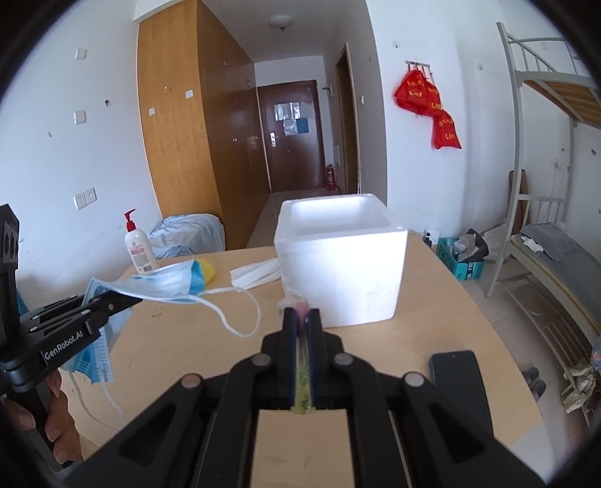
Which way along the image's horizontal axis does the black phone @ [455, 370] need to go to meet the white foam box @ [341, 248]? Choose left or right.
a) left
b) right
a
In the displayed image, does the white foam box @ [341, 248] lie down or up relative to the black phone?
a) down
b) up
b
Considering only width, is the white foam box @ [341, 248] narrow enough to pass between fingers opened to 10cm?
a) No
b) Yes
a
